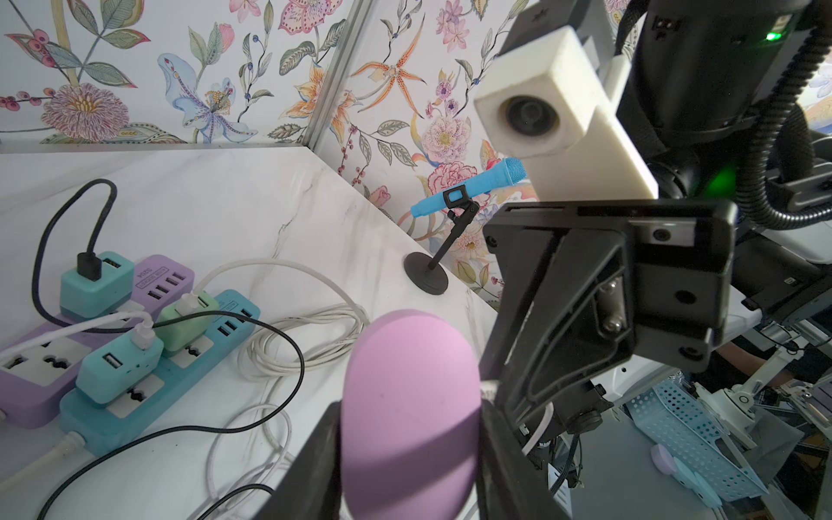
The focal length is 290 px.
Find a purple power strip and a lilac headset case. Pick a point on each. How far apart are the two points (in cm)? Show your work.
Purple power strip: at (171, 280), depth ≈ 31.5 cm
Lilac headset case: at (411, 383), depth ≈ 7.0 cm
Difference across the image ≈ 26.0 cm
Depth difference = 31.5 − 7.0 = 24.5 cm
Straight-line distance = √(difference across the image² + depth difference²) = √(26.0² + 24.5²) = 35.7 cm
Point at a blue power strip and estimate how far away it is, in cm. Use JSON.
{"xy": [108, 427], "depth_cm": 21.3}
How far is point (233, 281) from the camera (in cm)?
39.0
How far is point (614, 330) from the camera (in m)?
0.128
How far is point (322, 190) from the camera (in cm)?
67.7
